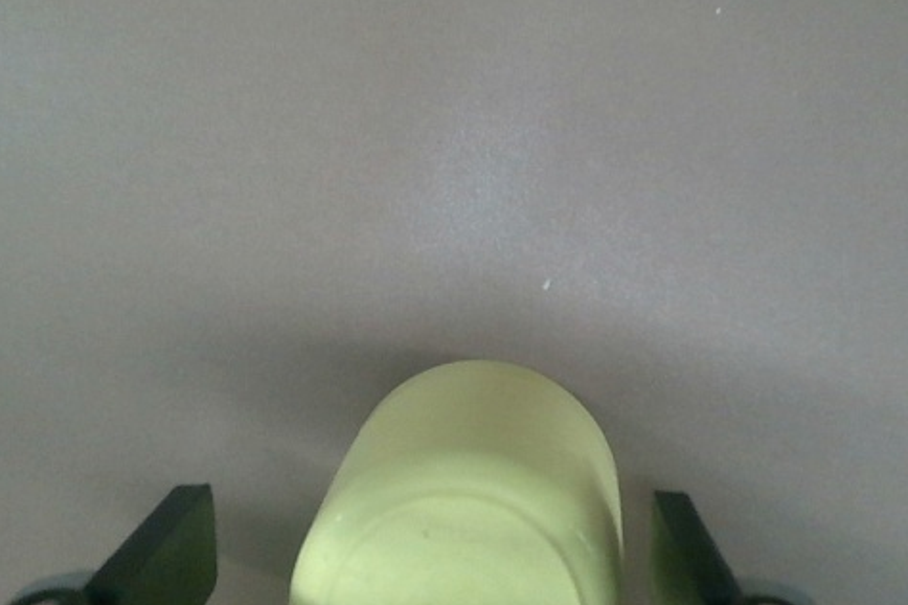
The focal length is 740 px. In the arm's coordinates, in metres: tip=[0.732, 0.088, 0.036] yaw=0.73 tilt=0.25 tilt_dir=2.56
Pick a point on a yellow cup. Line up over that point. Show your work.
Yellow cup: pixel (458, 563)
Spot straight below the gripper: (438, 510)
Gap right in the image: about 0.008 m
Gap up in the image: about 0.002 m
Image right, in the arm's axes = (cos(yaw), sin(yaw)) = (cos(0.73), sin(0.73)) = (0.745, 0.667)
Image up, in the arm's axes = (-sin(yaw), cos(yaw)) = (-0.667, 0.745)
Move = gap right * image right + gap up * image up = 0.008 * (0.745, 0.667) + 0.002 * (-0.667, 0.745) = (0.005, 0.007) m
Target = tip + move = (0.732, 0.088) + (0.005, 0.007) = (0.737, 0.095) m
Distance to move = sqrt(0.005^2 + 0.007^2) = 0.009 m
Lined up before the move (within 0.02 m)? 0.009 < 0.02, so yes
